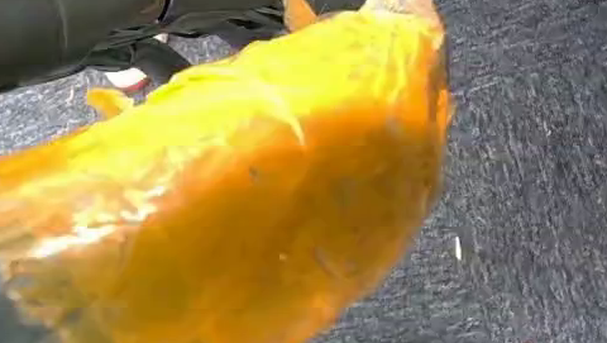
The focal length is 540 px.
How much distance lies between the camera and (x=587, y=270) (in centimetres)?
55.2

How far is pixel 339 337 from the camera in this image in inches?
24.62

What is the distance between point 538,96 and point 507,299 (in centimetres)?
21.2

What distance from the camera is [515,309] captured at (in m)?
0.568

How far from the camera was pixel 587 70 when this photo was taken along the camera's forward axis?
0.580 m

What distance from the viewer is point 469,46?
0.626m

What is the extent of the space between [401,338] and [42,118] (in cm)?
64.9

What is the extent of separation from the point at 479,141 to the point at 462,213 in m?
0.080

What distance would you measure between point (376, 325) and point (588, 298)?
21.1cm

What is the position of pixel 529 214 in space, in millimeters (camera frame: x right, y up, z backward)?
(229, -45, -577)

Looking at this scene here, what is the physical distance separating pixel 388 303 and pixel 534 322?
0.145 metres

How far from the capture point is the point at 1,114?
2.909ft

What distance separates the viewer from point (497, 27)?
61.8cm

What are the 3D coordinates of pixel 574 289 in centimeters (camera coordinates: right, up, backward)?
(26.3, -11.6, -55.3)

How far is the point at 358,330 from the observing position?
62.0 centimetres

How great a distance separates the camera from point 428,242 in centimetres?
61.0

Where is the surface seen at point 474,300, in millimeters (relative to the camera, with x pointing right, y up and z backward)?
(178, -136, -583)

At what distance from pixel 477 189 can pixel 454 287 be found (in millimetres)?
108
